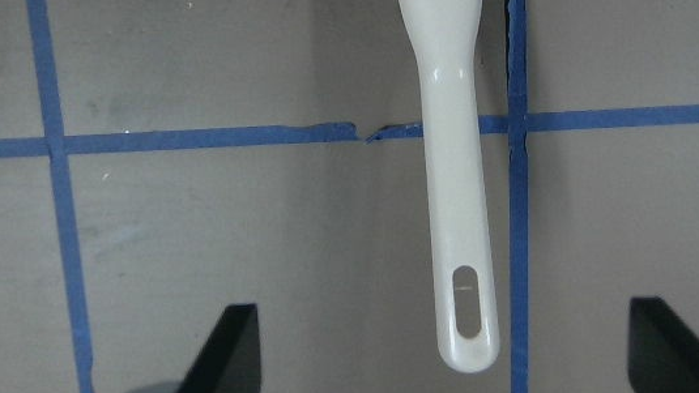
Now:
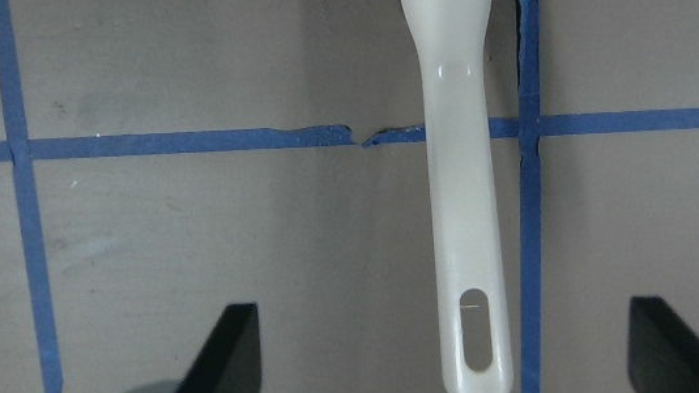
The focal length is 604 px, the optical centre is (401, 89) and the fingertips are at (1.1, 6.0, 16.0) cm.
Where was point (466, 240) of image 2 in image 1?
[458, 223]
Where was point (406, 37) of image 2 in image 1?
[406, 42]
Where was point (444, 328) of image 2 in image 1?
[439, 300]
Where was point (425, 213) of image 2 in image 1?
[422, 202]
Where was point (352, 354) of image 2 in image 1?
[356, 332]
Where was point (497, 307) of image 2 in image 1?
[485, 282]
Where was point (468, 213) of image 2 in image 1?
[460, 200]
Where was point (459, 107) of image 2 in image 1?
[452, 106]
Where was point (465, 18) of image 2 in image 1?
[458, 26]
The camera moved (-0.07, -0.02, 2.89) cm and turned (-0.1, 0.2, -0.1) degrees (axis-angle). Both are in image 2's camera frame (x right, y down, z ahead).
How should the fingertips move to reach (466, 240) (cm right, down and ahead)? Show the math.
In image 1: (458, 223)
Lens distortion: small
Without the rotation = (458, 223) rotated by (0.1, -0.2, 0.1) degrees = (456, 222)
Parallax in y = 222 - 240 = -18 px
Pixels from centre = 222 - 89 = 133 px
Depth = (focal length × move down - pixels from centre × move ahead) / parallax = (604 × (-0.02) - 133 × 2.89) / (-18) = (-12.08 - 384.37) / (-18) = -396.45 / (-18) = 22.0 cm
Right of the camera = (x - centre x) × depth / focal length = (466 - 401) × 22.0 / 604 = 2.4 cm
Down from the camera = (y - centre y) × depth / focal length = (240 - 89) × 22.0 / 604 = 5.5 cm
Offset = (right, down, depth) - fingertips = (2.4, 5.5, 22.0) - (1.1, 6.0, 16.0) = (1.3, -0.5, 6.0) cm
Would the fingertips close on that exact spot? no
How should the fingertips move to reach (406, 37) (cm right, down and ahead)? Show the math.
In image 1: (406, 42)
Lens distortion: small
Without the rotation = (406, 42) rotated by (0.1, -0.2, 0.1) degrees = (404, 41)
Parallax in y = 41 - 37 = 4 px, too small to triangulate
Estimated depth ≈ 27.6 cm
Right of the camera = (x - centre x) × depth / focal length = (406 - 401) × 27.6 / 604 = 0.2 cm
Down from the camera = (y - centre y) × depth / focal length = (37 - 89) × 27.6 / 604 = -2.4 cm
Offset = (right, down, depth) - fingertips = (0.2, -2.4, 27.6) - (1.1, 6.0, 16.0) = (-0.9, -8.4, 11.6) cm
Would the fingertips close on that exact spot? no
